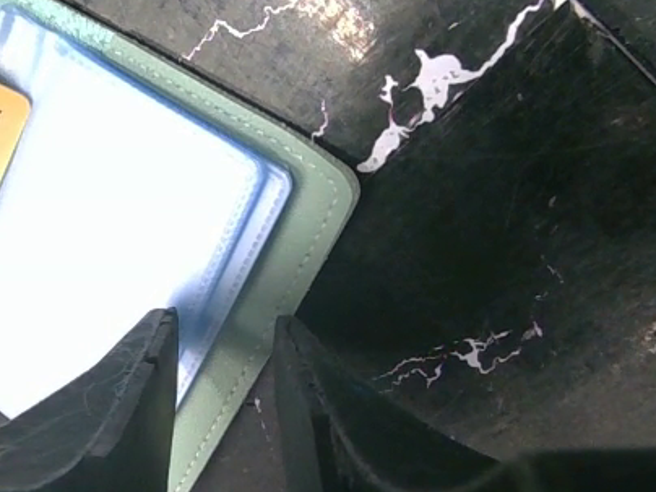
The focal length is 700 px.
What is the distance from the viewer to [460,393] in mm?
147

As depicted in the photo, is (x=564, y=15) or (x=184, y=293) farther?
(x=184, y=293)

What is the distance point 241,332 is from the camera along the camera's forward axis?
152 millimetres

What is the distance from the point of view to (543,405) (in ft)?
0.471

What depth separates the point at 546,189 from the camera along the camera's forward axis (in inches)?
5.05

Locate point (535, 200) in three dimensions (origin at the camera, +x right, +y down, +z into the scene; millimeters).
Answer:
(36, -8, 129)

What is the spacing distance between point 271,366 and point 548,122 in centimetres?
7.5

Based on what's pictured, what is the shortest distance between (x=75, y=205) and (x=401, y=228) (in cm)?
7.0

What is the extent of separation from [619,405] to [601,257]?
0.099 ft

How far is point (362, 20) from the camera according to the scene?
0.125 metres

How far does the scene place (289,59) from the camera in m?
0.130

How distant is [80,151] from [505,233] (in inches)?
3.41

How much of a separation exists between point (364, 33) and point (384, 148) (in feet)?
0.069

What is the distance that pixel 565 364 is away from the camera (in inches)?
5.49

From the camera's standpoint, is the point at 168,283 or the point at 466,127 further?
the point at 168,283

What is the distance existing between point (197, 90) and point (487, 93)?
54 mm

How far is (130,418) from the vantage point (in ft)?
0.282

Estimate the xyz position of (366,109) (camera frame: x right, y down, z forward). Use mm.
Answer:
(7, -25, 131)

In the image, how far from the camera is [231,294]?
14.7 cm

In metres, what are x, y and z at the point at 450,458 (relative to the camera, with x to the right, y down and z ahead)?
(0.013, 0.022, 0.076)
